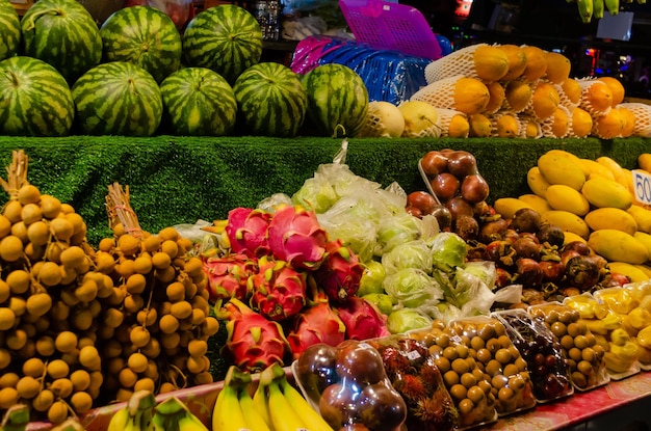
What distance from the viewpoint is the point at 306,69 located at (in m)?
4.03

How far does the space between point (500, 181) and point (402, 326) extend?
1.68m

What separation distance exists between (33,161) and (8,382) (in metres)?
0.91

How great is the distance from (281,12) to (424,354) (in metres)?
3.98

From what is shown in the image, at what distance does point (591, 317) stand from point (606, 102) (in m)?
2.34

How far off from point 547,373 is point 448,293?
1.28 feet

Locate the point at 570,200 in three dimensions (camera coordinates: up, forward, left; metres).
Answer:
(0.07, 3.11, -1.19)

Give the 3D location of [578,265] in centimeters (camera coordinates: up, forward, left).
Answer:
(-19, 241, -96)

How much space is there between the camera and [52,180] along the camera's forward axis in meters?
1.90

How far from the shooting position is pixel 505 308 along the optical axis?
86.4 inches

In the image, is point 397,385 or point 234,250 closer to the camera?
point 397,385

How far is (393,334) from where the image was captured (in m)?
1.79

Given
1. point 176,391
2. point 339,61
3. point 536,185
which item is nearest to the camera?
point 176,391

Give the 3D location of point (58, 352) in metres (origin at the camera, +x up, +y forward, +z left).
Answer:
(-0.25, 1.17, 0.49)

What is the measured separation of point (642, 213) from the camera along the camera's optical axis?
315cm

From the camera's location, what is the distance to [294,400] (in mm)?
1361

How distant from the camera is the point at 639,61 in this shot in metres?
8.70

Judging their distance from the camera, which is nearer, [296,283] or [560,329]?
[296,283]

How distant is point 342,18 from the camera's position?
15.6ft

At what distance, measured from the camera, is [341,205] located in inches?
85.8

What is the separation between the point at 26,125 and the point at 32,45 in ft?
1.12

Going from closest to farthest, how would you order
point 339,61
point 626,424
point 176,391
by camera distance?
point 176,391 < point 626,424 < point 339,61

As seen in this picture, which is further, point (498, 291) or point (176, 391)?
point (498, 291)
